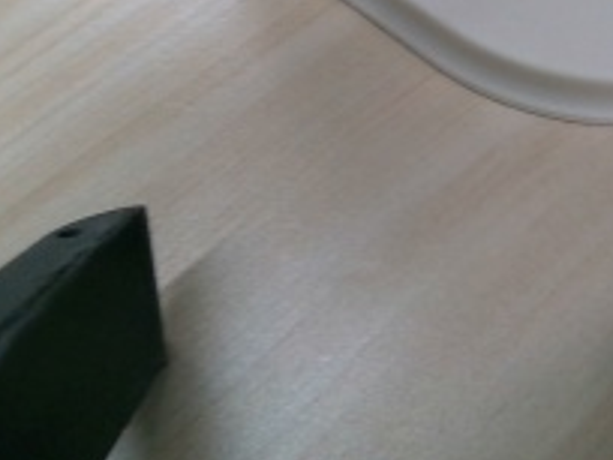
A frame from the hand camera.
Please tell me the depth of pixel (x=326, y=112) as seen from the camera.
12.1 cm
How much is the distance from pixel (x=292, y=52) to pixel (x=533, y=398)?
7.7 cm
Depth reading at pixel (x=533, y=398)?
9.6 cm
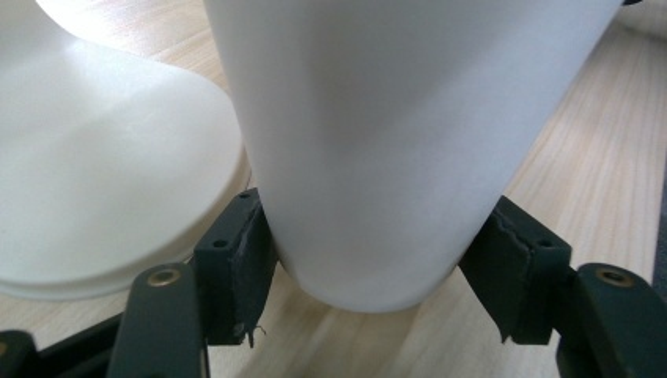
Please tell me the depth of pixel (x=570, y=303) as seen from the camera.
6.5 cm
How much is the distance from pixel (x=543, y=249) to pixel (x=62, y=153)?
15.2 cm
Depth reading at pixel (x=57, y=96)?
13.5 cm
